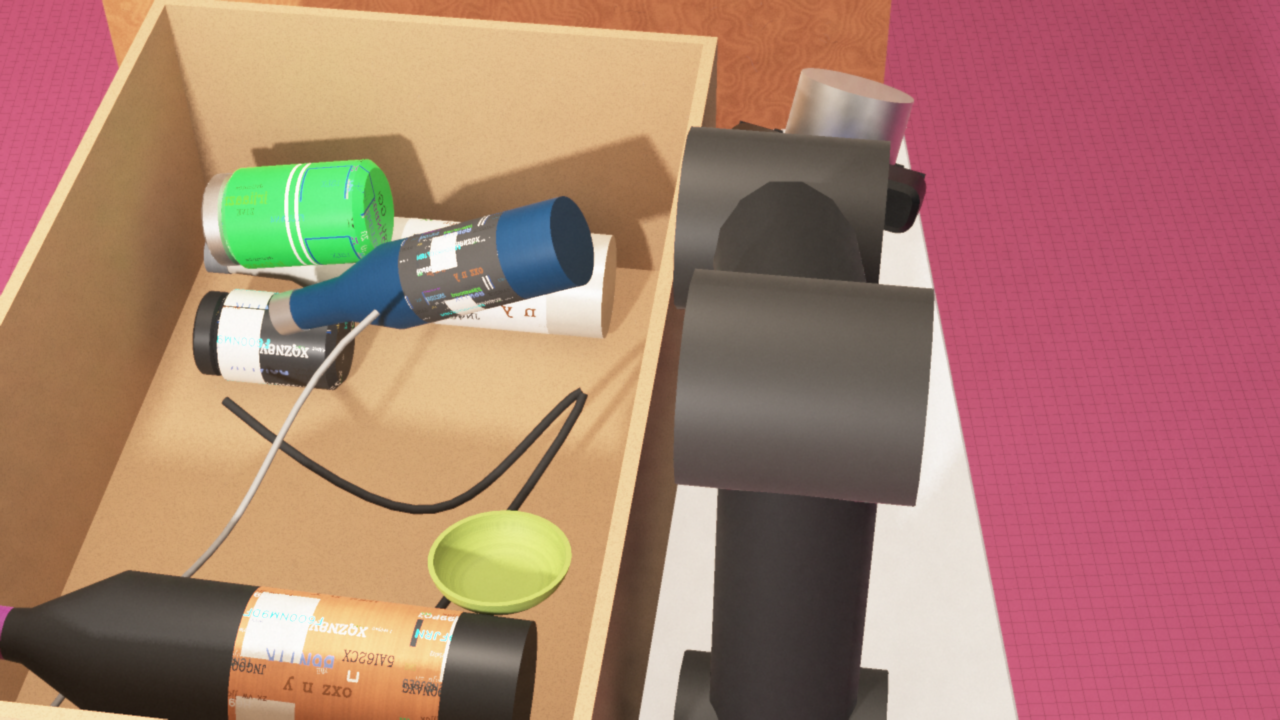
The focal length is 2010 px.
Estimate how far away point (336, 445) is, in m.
1.416
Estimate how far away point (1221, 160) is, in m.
2.569
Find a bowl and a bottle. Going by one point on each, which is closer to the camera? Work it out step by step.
Bowl: pixel (499, 562), depth: about 117.2 cm
Bottle: pixel (451, 271), depth: about 130.9 cm
Comparison: 117.2 < 130.9
Closer: bowl
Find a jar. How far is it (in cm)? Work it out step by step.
Position in the image: (297, 214)
Edge pixels: (202, 222), (393, 208)
Size in the image = sqrt((393 - 202)^2 + (222 - 208)^2) = 192 px
True size: about 13.4 cm
Distance from the camera = focal length * true size / size in the image = 2010 * 13.4 / 192 = 140.3 cm
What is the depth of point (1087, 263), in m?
2.438
